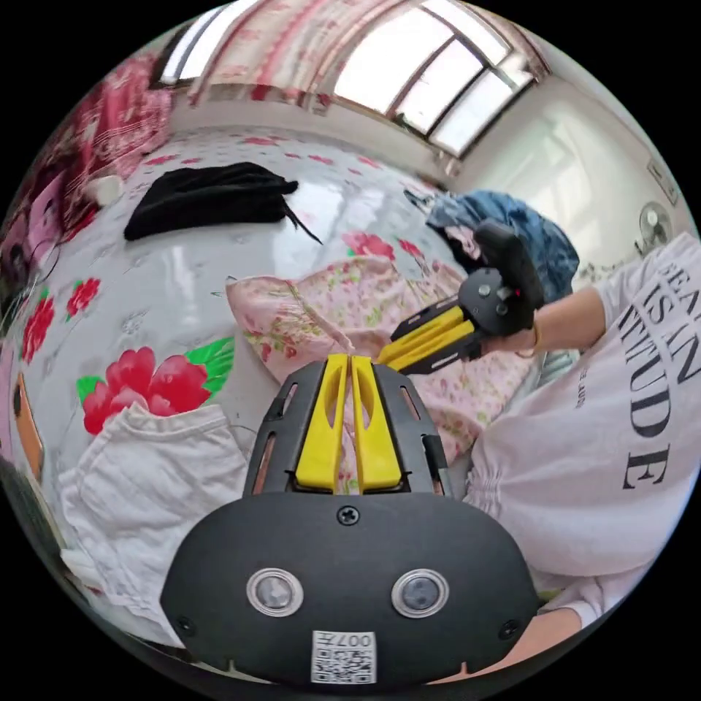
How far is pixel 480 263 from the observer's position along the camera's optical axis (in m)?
0.702

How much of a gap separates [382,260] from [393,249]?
5.02 inches

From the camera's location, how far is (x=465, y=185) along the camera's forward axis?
66.20 inches

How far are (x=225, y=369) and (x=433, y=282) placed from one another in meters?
0.511

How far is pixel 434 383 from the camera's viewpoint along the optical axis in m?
0.341

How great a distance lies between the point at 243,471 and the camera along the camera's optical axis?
172mm

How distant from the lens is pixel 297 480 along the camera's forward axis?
0.199 ft

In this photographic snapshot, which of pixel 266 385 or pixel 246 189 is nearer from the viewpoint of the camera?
pixel 266 385

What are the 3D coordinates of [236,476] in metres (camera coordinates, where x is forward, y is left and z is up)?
(0.163, 0.115, -0.118)

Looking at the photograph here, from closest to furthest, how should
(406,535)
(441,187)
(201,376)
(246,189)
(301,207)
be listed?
1. (406,535)
2. (201,376)
3. (246,189)
4. (301,207)
5. (441,187)

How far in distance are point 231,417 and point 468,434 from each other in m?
0.355

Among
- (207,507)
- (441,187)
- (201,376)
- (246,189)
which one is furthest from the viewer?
(441,187)

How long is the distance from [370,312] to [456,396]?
22.2cm

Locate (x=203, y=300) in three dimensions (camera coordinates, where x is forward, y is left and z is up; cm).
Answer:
(24.6, 21.7, 8.2)

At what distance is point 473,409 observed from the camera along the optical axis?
34.4cm

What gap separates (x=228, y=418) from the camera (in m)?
0.203

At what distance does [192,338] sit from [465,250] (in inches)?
34.52

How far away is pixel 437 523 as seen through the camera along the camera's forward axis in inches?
1.67

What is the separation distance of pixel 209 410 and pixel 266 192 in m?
0.438

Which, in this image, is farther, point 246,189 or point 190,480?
point 246,189

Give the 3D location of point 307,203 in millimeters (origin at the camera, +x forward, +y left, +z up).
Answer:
(481, 127, 435)

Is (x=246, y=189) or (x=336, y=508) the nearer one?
(x=336, y=508)

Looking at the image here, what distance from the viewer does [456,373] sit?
37.7 cm
